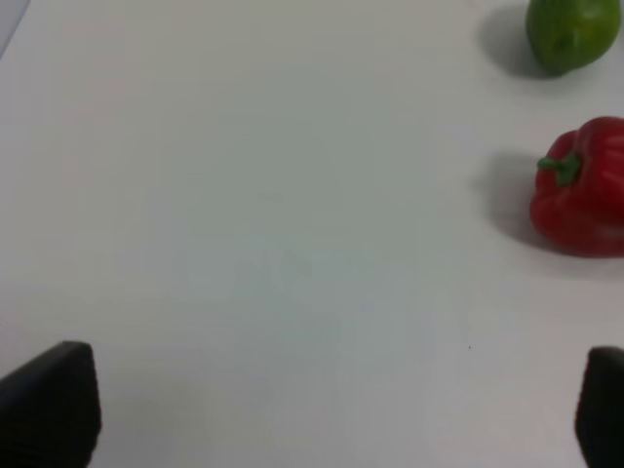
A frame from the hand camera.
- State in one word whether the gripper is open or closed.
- Open
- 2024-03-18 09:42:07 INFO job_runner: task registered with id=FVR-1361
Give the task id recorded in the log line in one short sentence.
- The task id is FVR-1361.
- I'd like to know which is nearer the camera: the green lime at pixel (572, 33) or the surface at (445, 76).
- the green lime at pixel (572, 33)
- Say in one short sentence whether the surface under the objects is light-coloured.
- Yes, the surface is light-coloured.
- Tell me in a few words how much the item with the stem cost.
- Can't tell from the photo
